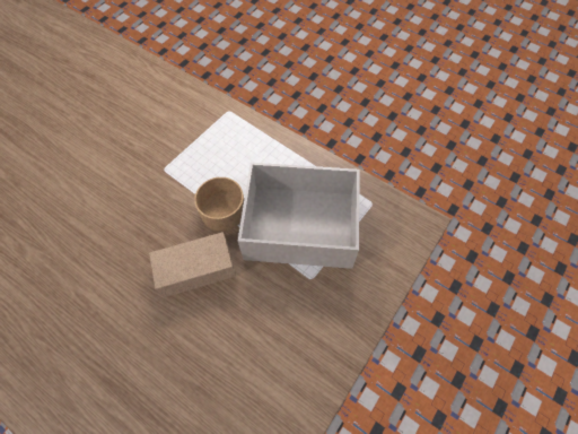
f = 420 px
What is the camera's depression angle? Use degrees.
62
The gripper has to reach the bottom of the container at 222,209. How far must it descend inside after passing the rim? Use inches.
2.0
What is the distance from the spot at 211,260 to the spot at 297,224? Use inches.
7.2
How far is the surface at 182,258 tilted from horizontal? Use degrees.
0
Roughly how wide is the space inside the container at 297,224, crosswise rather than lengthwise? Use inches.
5.9
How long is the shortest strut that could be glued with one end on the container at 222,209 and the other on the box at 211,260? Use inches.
1.0
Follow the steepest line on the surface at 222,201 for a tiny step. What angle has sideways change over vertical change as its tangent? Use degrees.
90
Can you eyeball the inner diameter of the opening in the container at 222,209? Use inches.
3.4
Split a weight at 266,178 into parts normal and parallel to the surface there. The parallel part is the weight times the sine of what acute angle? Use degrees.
90
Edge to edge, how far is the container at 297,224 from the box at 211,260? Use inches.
0.8
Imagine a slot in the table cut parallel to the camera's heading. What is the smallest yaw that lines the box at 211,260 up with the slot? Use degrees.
74
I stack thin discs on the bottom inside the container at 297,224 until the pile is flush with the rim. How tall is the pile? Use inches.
3.2
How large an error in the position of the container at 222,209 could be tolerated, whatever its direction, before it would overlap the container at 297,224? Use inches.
0.3
